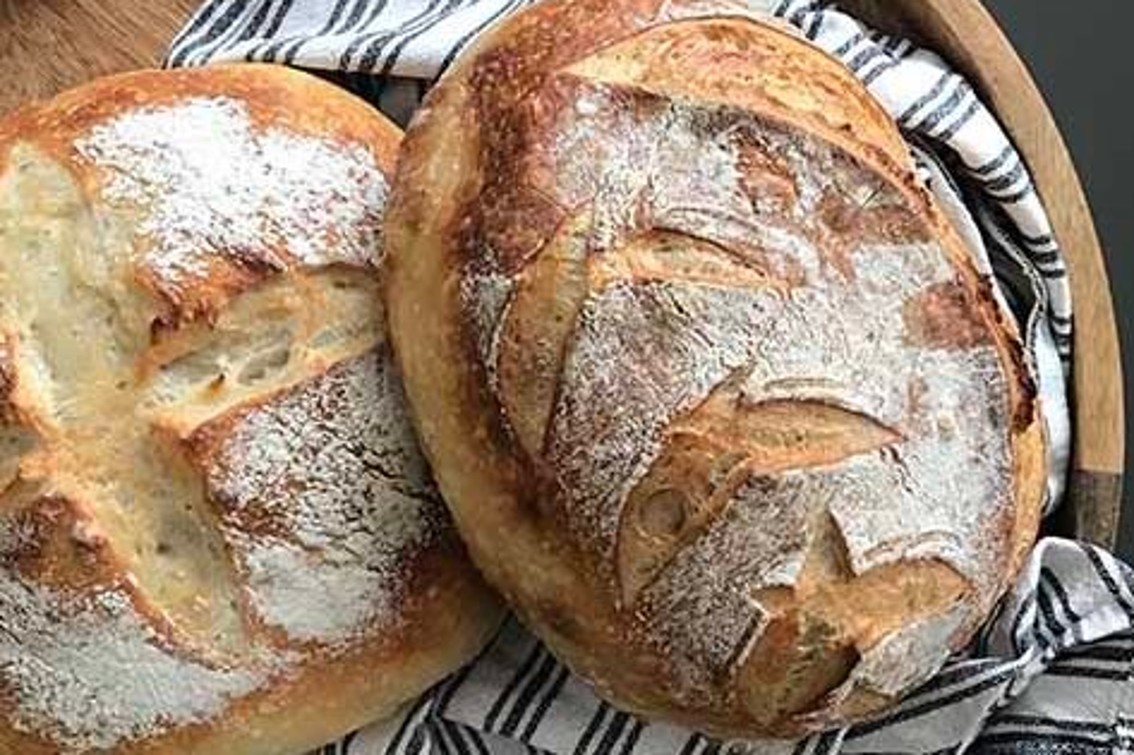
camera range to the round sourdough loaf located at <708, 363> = 93.5 centimeters.
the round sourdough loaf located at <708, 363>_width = 17.5 centimeters.
